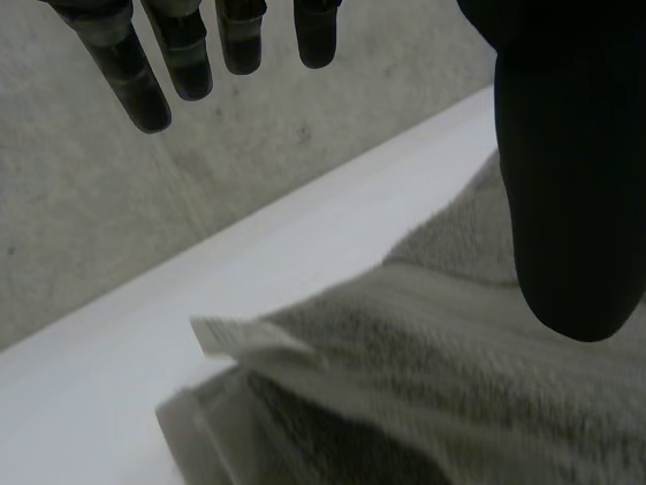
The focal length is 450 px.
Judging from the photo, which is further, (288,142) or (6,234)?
(288,142)

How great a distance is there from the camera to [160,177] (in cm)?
61.6

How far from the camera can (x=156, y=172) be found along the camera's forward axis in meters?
0.612

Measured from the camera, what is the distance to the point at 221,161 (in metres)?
0.655

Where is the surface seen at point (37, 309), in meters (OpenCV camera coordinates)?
(-0.351, 0.082, 0.559)

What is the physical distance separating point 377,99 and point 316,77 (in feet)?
0.402

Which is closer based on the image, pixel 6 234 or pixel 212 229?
pixel 6 234

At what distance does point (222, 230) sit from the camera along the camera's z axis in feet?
2.151

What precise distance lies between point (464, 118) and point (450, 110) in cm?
8.9

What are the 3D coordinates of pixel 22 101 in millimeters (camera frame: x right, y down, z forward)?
(-352, -165, 532)

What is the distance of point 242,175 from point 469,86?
502 mm

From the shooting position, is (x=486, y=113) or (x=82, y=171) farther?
(x=486, y=113)

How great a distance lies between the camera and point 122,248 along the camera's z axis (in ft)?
1.970

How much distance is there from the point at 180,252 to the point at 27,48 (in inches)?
11.85

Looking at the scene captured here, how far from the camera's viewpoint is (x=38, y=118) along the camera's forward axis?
541 millimetres

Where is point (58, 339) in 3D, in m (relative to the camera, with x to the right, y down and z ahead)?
(-0.291, 0.106, 0.499)

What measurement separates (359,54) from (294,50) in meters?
0.124

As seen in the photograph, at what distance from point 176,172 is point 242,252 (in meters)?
0.188

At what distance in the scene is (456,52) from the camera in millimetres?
856

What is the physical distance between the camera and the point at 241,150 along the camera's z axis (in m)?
0.667

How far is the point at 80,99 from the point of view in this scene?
0.560 meters
